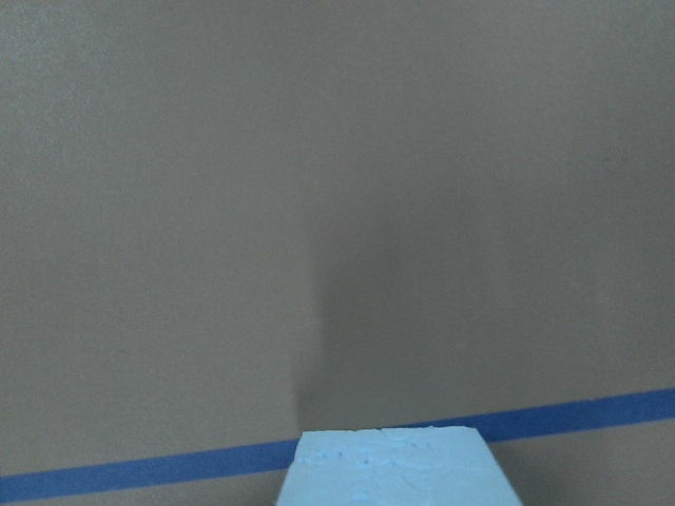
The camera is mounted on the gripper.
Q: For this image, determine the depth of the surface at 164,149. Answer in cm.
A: 16.8
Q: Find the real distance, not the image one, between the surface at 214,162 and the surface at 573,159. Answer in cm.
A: 11.8
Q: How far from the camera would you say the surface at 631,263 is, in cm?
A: 15.7
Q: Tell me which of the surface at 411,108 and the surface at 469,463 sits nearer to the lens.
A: surface at 469,463
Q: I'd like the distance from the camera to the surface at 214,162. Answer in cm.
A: 16.7
